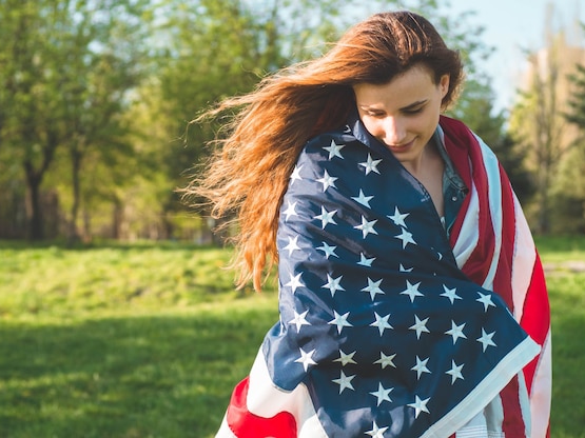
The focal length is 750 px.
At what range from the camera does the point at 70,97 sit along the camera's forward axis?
26.2 m

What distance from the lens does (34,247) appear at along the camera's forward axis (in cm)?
2385

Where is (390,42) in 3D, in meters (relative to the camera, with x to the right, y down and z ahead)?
(0.35, -0.63, 2.65)

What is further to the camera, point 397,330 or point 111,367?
point 111,367

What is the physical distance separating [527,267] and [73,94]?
25.4 m

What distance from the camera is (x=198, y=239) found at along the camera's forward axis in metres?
54.7

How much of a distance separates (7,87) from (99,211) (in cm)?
2712

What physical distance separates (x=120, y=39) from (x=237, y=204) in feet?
85.9

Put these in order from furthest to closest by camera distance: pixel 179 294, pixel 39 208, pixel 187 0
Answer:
pixel 39 208 → pixel 187 0 → pixel 179 294

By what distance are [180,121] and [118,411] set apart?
65.7 ft

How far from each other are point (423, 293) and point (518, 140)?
3202 cm

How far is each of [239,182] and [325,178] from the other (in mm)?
485

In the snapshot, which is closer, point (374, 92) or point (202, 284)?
point (374, 92)

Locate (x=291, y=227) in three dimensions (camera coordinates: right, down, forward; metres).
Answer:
(0.00, 0.03, 2.62)

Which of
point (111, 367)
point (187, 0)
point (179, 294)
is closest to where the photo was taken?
point (111, 367)

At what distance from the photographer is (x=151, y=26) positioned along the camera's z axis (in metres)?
25.2

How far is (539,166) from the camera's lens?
39.4 m

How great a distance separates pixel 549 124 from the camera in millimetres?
38788

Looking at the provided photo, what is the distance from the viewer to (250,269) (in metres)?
3.09

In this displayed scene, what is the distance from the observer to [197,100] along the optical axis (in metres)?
24.1

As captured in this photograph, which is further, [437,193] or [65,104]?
[65,104]

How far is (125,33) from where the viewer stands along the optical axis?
27414mm

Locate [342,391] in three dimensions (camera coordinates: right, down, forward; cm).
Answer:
(16, 57, 246)
